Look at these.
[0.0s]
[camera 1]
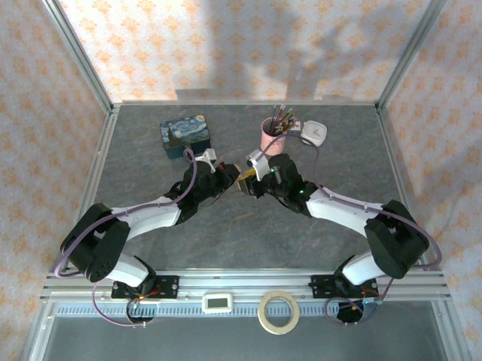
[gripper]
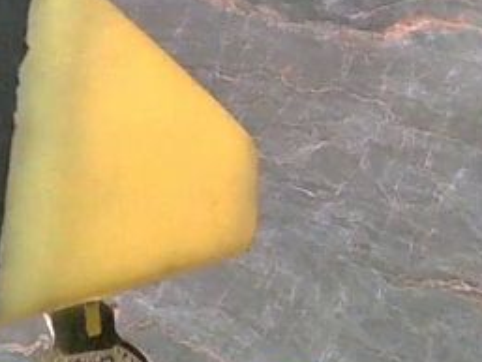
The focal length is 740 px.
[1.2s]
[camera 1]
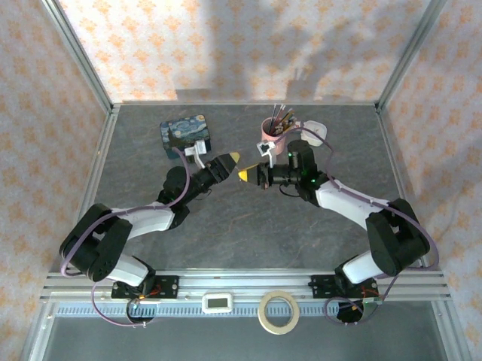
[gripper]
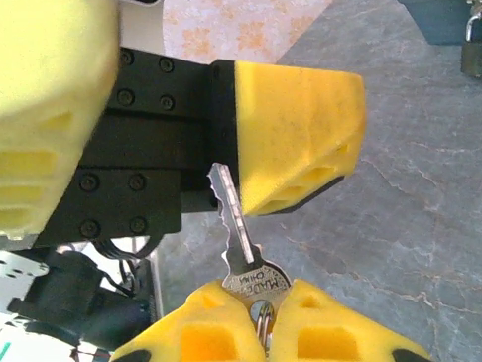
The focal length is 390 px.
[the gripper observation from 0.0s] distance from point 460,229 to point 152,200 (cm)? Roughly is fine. approximately 20 cm
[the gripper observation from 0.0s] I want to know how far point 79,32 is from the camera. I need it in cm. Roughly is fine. approximately 7 cm
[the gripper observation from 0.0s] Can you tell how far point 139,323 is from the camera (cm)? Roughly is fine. approximately 25 cm
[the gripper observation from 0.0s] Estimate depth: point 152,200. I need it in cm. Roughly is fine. approximately 8 cm
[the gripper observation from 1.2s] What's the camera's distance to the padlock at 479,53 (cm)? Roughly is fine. approximately 30 cm
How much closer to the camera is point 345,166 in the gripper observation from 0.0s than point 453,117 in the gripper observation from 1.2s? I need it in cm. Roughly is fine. 4 cm
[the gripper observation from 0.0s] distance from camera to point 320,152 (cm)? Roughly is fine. approximately 27 cm
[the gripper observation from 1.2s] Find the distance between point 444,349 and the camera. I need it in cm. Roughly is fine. approximately 23 cm
